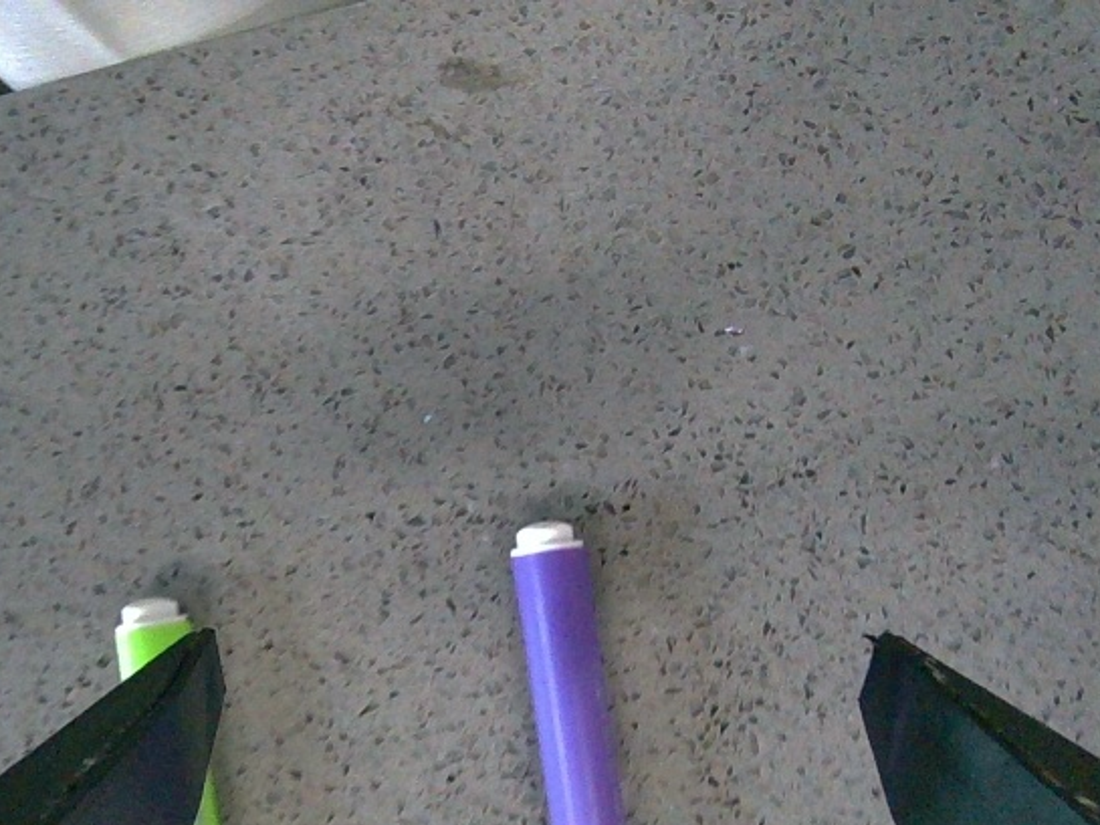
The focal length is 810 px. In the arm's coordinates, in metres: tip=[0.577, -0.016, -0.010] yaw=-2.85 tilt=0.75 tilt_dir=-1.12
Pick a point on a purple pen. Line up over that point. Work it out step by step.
Purple pen: at (574, 747)
Spot straight below the gripper: (547, 668)
Offset right in the image ≈ 0.005 m
Offset up in the image ≈ -0.015 m
Image right, in the arm's axes = (cos(yaw), sin(yaw)) = (cos(-2.85), sin(-2.85)) = (-0.958, -0.287)
Image up, in the arm's axes = (-sin(yaw), cos(yaw)) = (0.287, -0.958)
Move = offset right × image right + offset up × image up = 0.005 × (-0.958, -0.287) + (-0.015) × (0.287, -0.958) = (-0.009, 0.013) m
Target = tip + move = (0.577, -0.016) + (-0.009, 0.013) = (0.568, -0.003) m
Length of the move = √((-0.009)² + 0.013²) = 0.016 m
Lined up to begin with (within 0.02 m)? 0.016 < 0.02, so yes
